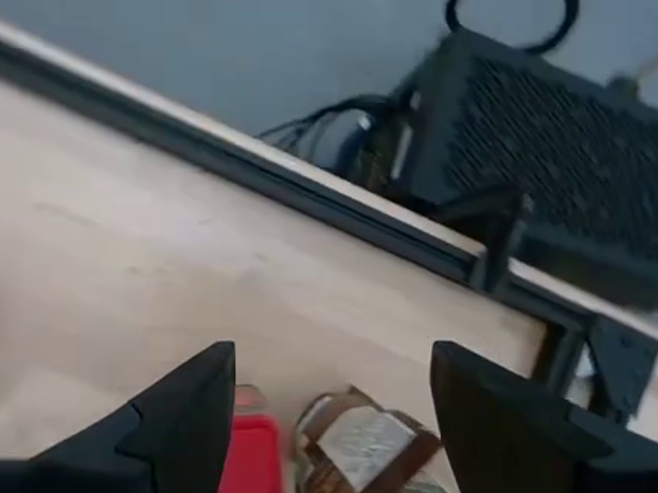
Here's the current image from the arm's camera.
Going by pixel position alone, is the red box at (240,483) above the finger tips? no
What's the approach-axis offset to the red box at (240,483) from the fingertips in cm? roughly 9.7 cm
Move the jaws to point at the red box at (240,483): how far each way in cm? 3.3 cm to the left / 13.0 cm down
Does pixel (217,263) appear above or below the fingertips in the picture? above
